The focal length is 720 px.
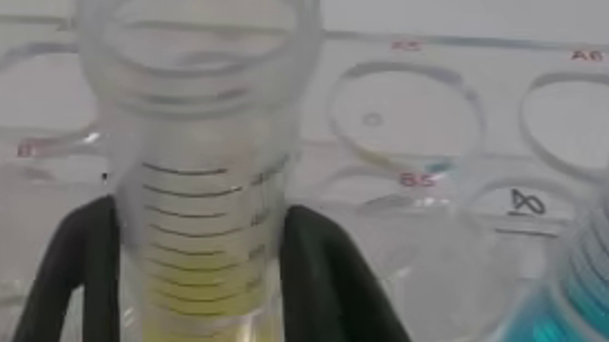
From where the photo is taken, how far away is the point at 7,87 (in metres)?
0.24

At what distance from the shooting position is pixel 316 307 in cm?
10.2

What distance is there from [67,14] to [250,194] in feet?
0.60

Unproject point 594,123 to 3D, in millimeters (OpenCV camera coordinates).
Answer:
(89, -14, 259)

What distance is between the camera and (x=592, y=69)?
27.4 centimetres

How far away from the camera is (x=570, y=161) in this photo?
0.25m

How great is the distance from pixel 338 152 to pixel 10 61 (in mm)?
119

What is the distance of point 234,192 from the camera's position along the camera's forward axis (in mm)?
111

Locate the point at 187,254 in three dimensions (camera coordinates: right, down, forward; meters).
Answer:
(-0.019, 0.014, 0.118)

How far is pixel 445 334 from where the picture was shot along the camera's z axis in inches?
7.45

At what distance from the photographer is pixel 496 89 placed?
264 mm

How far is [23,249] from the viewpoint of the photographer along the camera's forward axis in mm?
192

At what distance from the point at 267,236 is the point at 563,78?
17.8cm

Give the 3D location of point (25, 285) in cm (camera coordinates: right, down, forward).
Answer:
(-7.6, 3.1, 18.6)

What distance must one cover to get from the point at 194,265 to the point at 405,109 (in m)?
0.14

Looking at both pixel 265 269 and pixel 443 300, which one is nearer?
pixel 265 269

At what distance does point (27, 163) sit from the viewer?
213 millimetres
